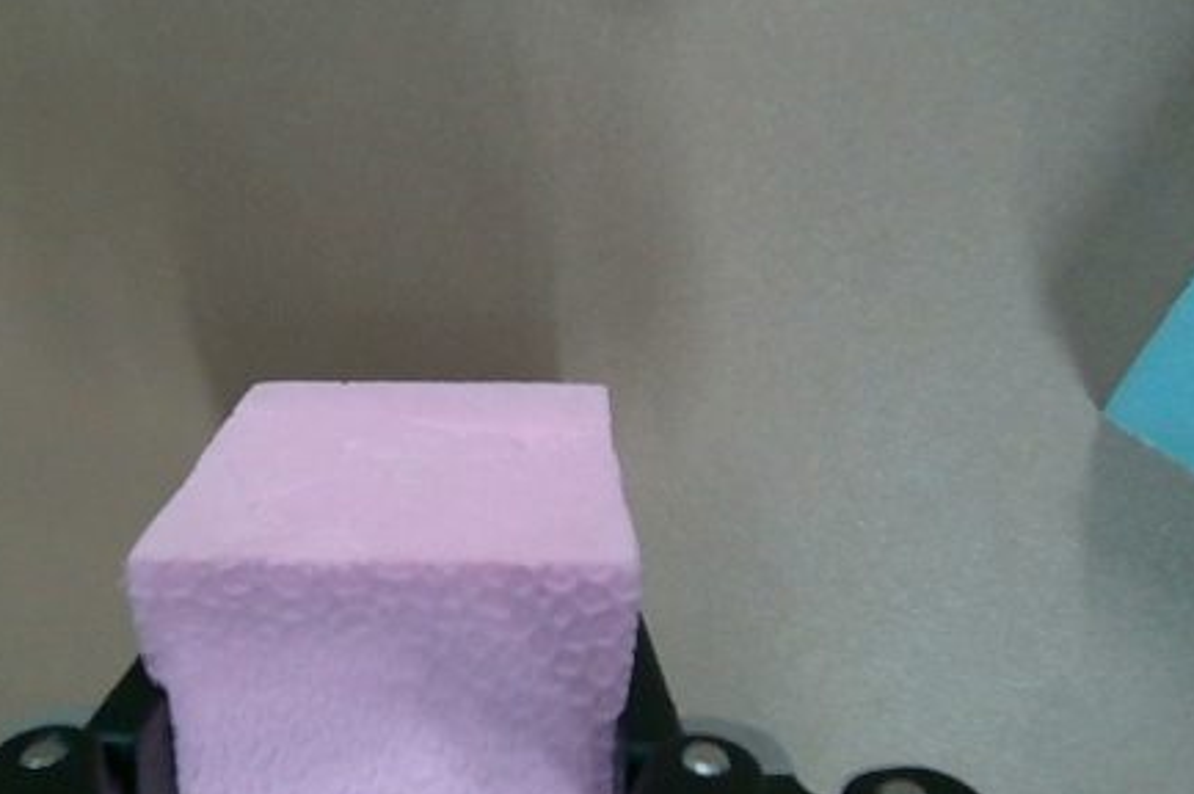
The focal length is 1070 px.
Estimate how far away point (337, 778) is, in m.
0.127
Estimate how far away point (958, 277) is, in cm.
19.7
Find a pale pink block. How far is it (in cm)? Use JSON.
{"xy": [384, 588], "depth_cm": 12.1}
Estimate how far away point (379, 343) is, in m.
0.218
